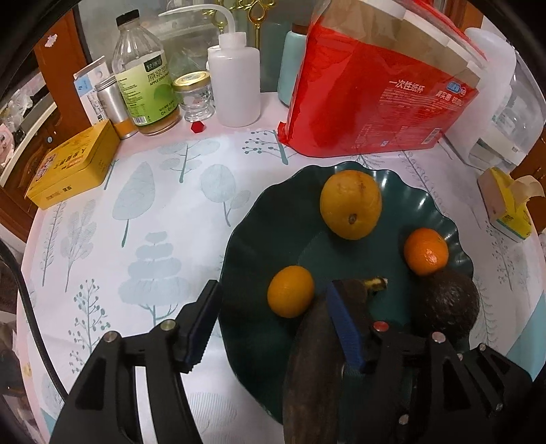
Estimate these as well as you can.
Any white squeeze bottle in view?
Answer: yes
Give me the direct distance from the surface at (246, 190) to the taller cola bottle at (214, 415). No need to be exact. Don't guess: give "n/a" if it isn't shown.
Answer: n/a
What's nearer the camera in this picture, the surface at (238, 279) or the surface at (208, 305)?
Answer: the surface at (208, 305)
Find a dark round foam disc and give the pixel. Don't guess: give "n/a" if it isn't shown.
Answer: n/a
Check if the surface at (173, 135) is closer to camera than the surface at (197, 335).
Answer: no
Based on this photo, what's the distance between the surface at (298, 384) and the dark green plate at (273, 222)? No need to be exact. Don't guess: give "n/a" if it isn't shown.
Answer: approx. 12 cm
